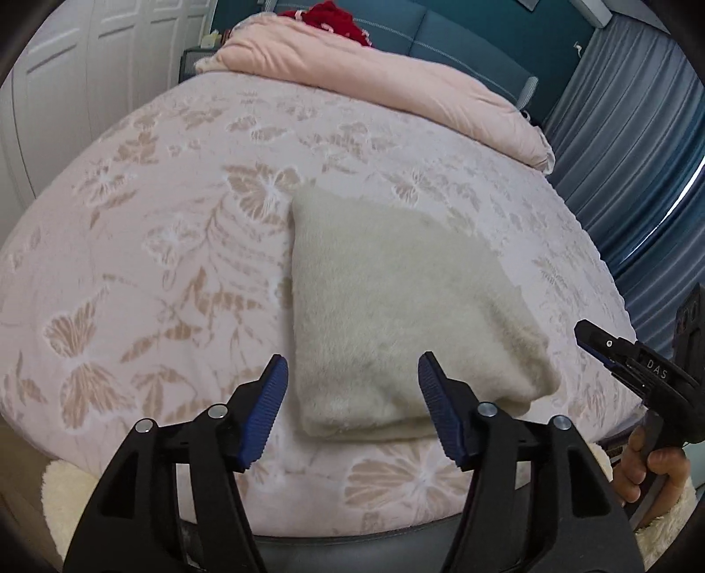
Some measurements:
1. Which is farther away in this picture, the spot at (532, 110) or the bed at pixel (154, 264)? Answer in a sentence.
My answer is the spot at (532, 110).
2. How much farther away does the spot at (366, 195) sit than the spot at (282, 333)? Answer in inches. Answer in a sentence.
That's about 6.9 in.
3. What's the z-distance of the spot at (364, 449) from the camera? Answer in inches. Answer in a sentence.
That's 7.6 in.
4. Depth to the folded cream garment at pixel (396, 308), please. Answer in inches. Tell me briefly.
About 7.9 in.
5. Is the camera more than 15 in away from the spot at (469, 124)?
Yes
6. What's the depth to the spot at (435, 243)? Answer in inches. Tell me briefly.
About 10.7 in.
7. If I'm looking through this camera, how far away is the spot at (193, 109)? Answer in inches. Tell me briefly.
Somewhere near 16.4 in.
